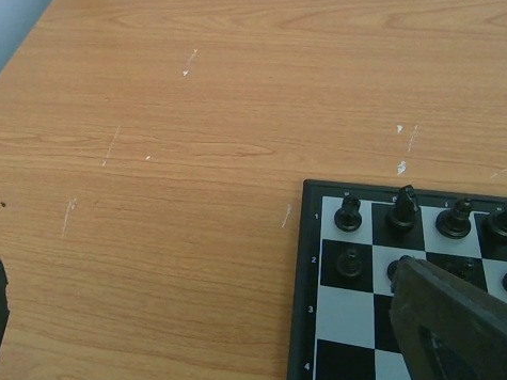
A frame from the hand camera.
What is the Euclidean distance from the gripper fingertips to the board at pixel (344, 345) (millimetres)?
185 mm
